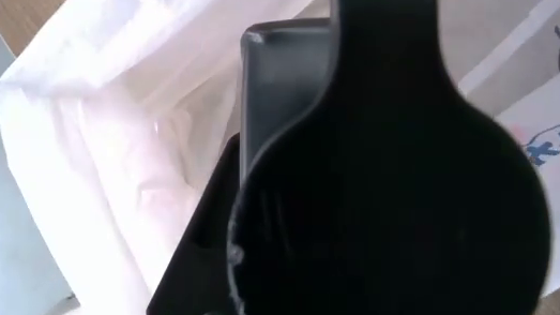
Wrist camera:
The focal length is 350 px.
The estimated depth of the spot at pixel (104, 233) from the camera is 14.2 cm.
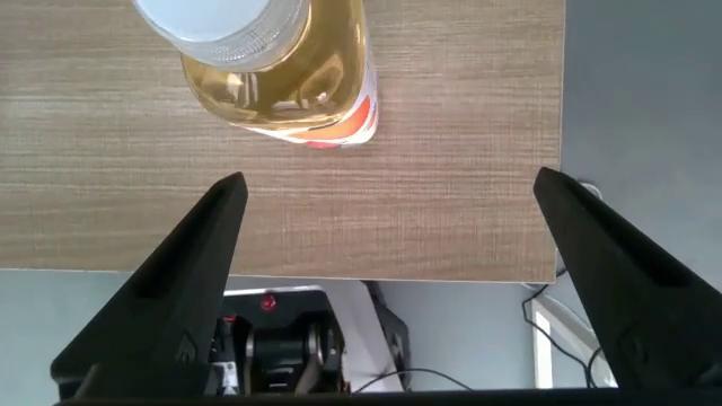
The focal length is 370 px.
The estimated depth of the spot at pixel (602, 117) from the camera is 89.7 cm.
